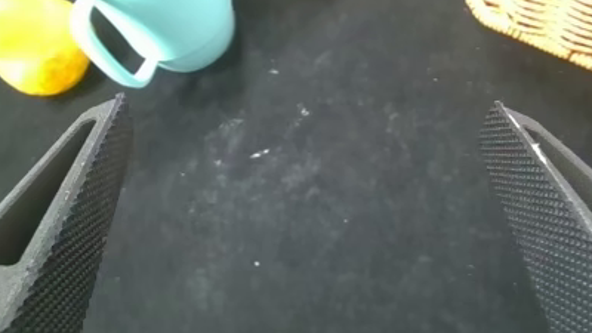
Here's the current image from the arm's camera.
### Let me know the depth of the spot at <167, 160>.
It's 29.9 centimetres away.

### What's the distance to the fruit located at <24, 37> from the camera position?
Somewhere near 30.6 centimetres.

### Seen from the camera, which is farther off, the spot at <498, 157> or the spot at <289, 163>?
Farther: the spot at <289, 163>

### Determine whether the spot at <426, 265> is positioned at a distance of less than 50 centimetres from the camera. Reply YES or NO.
YES

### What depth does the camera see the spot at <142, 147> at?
It's roughly 30.9 centimetres from the lens.

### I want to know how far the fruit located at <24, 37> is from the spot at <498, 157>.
Looks like 30.8 centimetres.

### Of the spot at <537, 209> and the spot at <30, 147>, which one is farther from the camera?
The spot at <30, 147> is further away.

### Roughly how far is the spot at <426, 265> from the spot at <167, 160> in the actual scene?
It comes to 16.4 centimetres.

